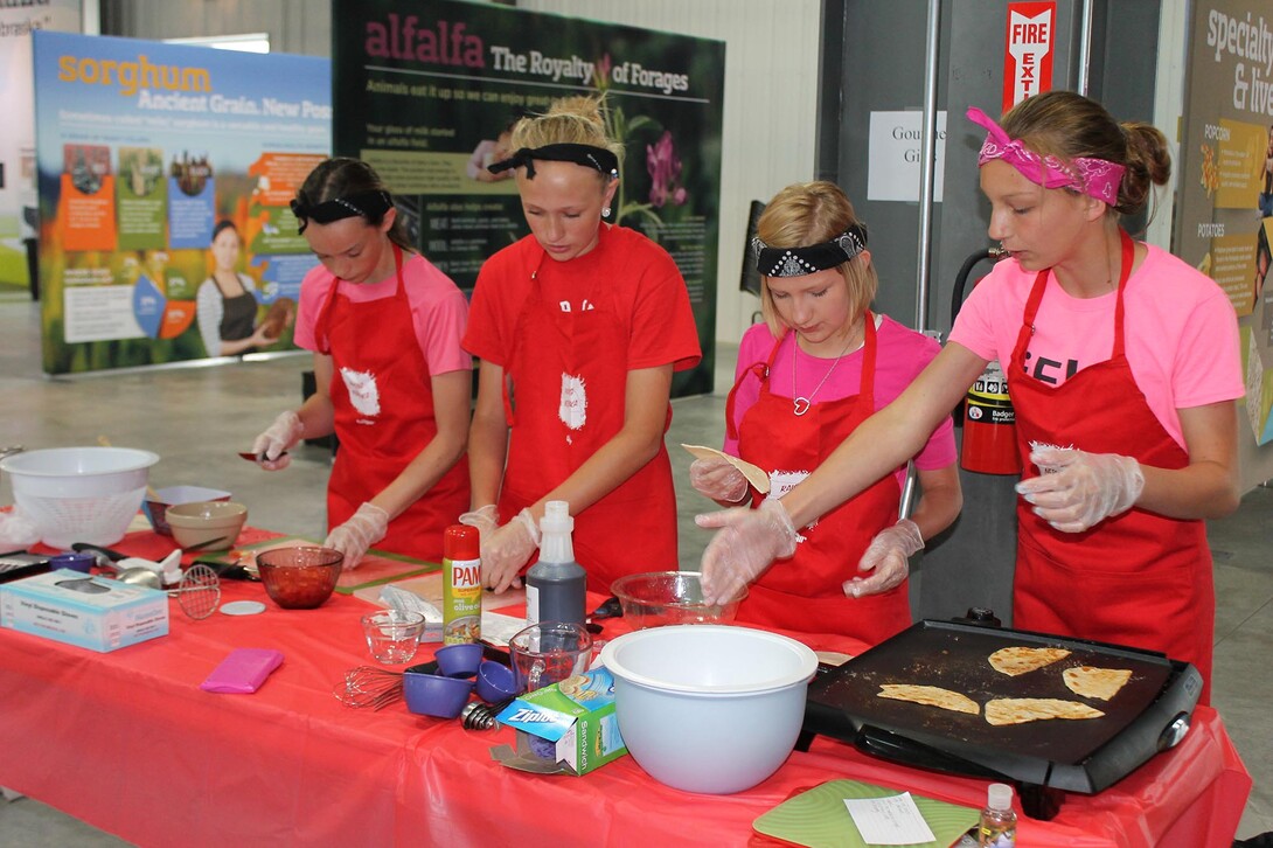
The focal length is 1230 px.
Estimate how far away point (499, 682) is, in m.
1.70
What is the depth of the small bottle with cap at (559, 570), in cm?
182.7
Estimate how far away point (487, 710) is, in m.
1.66
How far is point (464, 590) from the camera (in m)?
1.92
